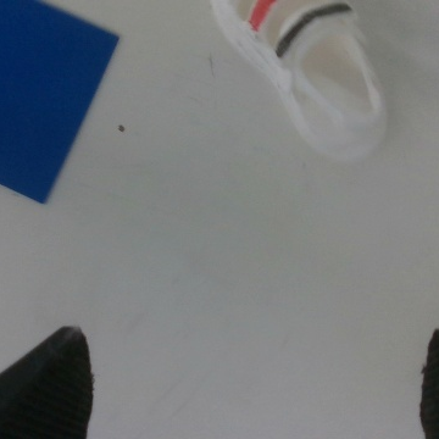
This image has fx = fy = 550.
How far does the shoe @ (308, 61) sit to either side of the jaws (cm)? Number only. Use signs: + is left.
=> -3.6
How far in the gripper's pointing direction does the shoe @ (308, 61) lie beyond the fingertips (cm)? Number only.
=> 21.6
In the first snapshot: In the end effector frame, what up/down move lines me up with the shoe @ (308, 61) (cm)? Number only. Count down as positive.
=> -4.6
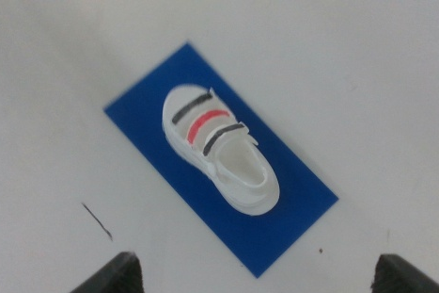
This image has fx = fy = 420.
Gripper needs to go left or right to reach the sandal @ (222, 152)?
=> left
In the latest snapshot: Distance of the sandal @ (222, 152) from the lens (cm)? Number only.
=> 33.2
